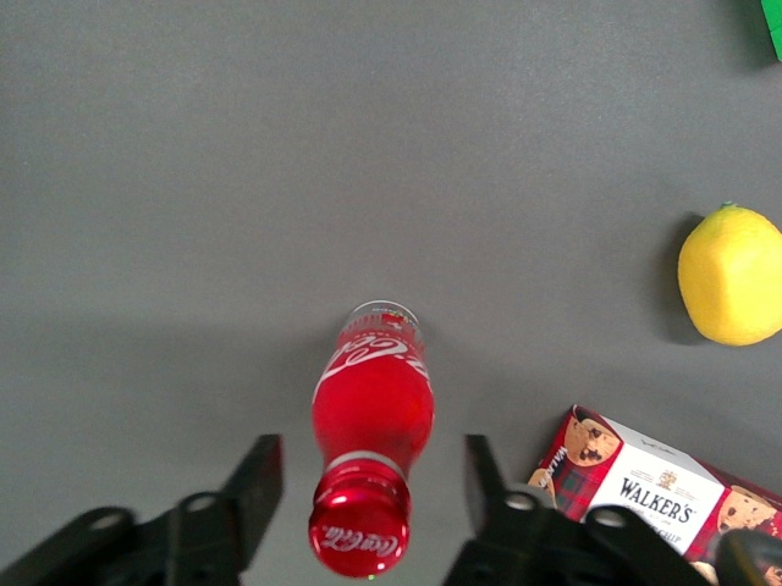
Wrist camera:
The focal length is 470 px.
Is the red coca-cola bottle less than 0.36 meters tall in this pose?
Yes
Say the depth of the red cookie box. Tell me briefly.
About 0.289 meters from the camera.
